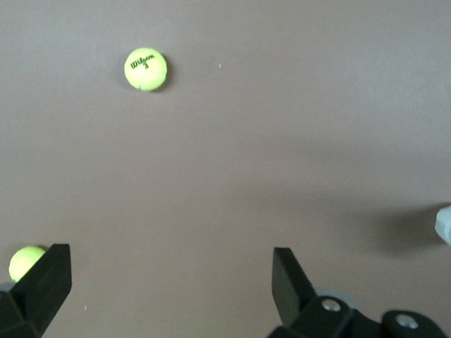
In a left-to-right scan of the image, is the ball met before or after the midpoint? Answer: before
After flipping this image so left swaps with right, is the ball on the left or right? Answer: right
